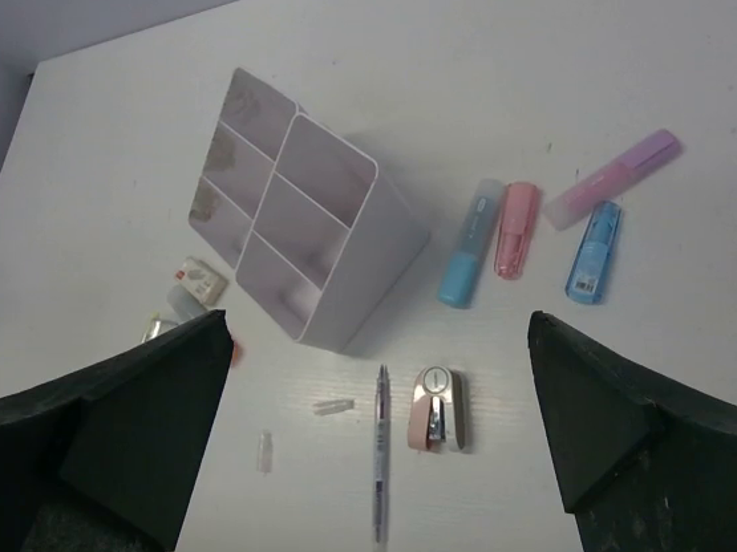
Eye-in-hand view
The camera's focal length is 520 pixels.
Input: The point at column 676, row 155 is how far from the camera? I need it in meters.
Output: About 0.399 m
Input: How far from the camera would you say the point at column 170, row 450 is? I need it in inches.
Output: About 4.5 in
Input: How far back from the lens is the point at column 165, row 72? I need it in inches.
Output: About 28.1 in
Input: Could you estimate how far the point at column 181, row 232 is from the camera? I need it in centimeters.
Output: About 60.9 cm
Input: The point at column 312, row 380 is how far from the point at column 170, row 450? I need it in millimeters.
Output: About 372 mm
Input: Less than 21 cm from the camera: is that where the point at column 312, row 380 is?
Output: No
